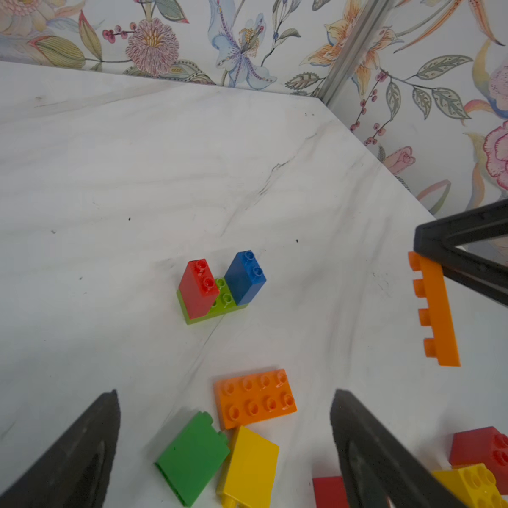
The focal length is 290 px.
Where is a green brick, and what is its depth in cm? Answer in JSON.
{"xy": [189, 462], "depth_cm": 17.9}
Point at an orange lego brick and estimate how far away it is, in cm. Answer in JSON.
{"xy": [254, 397], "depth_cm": 22.3}
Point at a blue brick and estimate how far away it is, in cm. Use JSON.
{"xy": [246, 279], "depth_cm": 24.7}
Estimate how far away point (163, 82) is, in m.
0.486
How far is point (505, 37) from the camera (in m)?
0.478
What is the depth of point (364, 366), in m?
0.287
